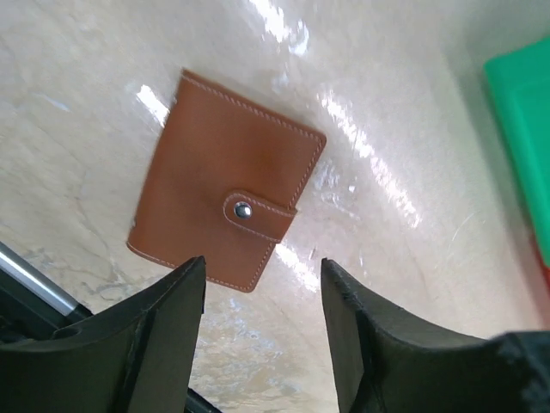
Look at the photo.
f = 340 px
From the camera, how far is the card holder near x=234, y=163 (cm)? No need to be exact.
Answer: 17
Is the card holder right of the gripper or left of it?
Answer: left
